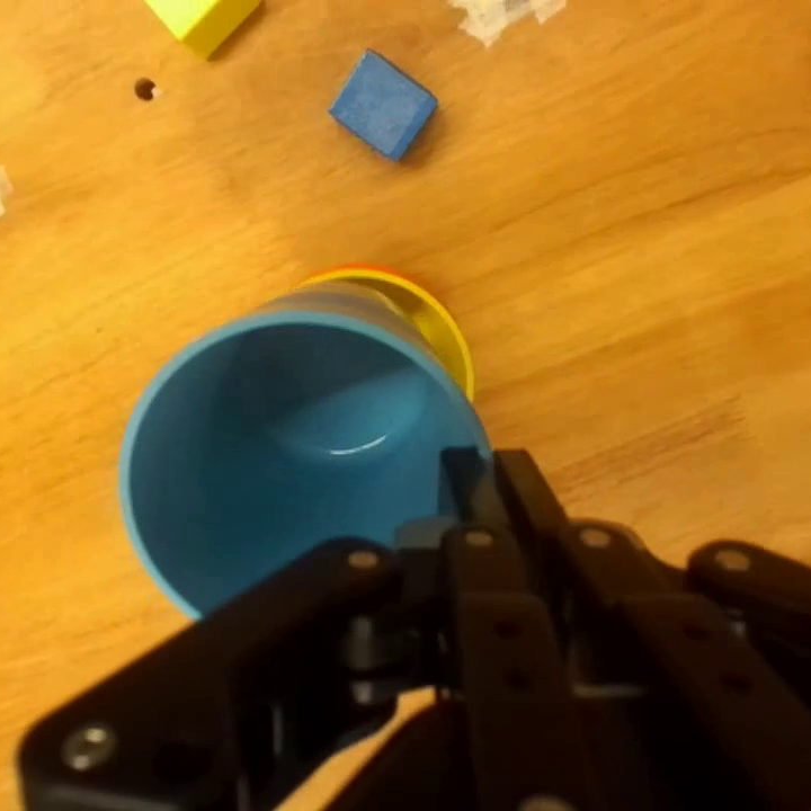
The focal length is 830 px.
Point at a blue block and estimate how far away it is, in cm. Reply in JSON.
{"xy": [383, 108], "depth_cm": 32.1}
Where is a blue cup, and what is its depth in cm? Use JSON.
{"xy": [299, 418], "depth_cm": 24.5}
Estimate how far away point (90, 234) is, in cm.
37.7
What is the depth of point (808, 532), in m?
0.38
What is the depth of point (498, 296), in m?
0.37
